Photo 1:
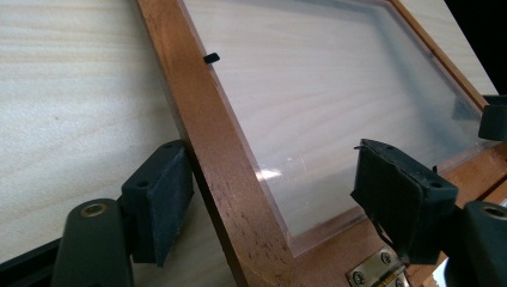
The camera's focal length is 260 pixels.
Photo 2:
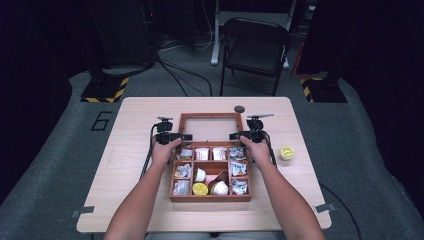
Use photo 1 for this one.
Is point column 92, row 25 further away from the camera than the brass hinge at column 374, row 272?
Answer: Yep.
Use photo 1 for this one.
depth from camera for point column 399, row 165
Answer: 75mm.
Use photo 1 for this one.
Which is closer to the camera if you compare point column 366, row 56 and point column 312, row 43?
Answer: Point column 312, row 43.
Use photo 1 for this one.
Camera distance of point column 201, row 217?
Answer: 111mm.
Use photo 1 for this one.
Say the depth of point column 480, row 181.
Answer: 143mm.
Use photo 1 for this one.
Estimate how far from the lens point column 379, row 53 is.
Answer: 251mm.
